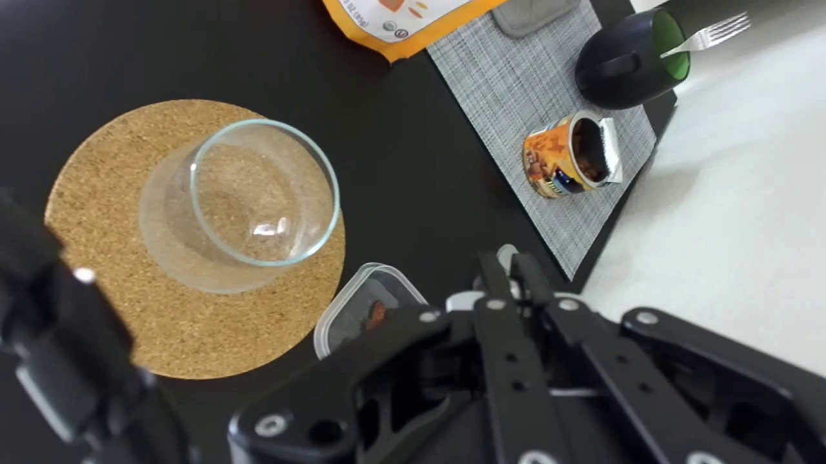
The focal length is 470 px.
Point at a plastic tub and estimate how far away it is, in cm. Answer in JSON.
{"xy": [386, 287], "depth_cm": 37.3}
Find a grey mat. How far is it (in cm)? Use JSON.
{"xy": [503, 84], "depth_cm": 51.8}
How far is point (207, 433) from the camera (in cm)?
30.0
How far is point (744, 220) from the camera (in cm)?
50.6
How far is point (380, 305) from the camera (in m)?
0.375
